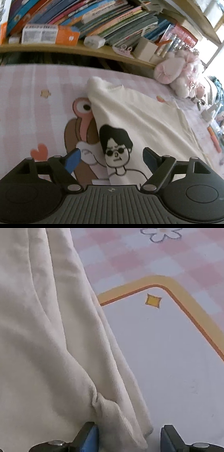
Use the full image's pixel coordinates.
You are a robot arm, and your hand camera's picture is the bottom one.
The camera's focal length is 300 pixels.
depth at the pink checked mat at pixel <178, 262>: 26.2 centimeters
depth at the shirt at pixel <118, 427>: 13.6 centimeters
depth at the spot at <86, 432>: 12.1 centimeters
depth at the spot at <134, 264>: 26.6 centimeters
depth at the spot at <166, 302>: 23.2 centimeters
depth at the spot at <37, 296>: 21.2 centimeters
